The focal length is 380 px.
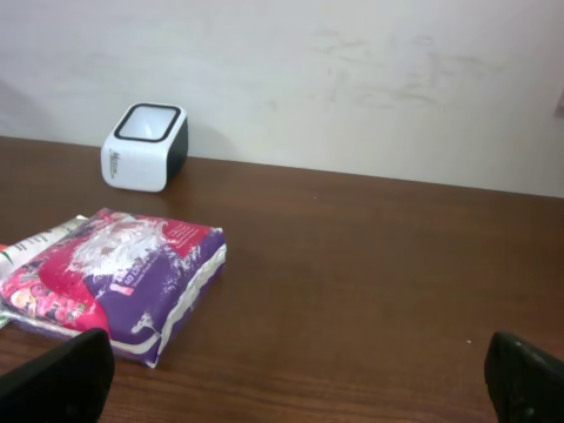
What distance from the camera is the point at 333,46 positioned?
0.54 meters

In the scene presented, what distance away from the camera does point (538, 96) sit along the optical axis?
533 millimetres

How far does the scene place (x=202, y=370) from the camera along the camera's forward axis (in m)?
0.28

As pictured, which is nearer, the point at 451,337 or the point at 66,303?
the point at 66,303

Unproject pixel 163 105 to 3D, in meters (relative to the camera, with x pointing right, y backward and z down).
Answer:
(-0.186, -0.610, -0.169)

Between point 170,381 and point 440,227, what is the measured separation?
1.227 feet

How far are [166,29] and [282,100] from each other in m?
0.20

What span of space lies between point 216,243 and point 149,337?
0.11m

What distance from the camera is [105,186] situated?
535 millimetres

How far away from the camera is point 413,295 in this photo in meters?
0.37

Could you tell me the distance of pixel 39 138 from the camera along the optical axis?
669 mm

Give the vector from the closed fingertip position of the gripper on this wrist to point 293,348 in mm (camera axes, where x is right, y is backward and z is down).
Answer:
(6, -213, 76)

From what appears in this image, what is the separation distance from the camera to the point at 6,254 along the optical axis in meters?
0.31

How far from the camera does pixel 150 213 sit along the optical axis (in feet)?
1.57

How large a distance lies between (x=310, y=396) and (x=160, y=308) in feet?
0.41

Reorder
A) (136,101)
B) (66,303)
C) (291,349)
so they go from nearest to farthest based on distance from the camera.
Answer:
(66,303)
(291,349)
(136,101)

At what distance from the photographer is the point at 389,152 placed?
60.1cm

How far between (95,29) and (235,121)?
24.0 cm

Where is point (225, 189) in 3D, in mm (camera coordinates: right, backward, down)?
(-80, -547, -31)

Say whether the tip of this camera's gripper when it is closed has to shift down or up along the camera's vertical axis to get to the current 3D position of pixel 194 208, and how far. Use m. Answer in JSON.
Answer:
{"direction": "up", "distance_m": 0.038}

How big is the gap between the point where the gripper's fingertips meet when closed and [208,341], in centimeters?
23.5

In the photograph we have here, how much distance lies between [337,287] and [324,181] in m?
0.25

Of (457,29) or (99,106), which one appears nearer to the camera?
(457,29)

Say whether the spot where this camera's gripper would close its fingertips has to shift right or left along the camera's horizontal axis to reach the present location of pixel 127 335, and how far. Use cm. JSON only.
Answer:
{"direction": "left", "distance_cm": 10.7}

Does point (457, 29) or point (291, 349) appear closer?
point (291, 349)

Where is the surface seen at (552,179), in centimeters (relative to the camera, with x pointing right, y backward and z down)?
(43.5, -58.9, -5.2)

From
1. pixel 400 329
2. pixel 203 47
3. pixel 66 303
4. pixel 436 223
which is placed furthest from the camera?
pixel 203 47
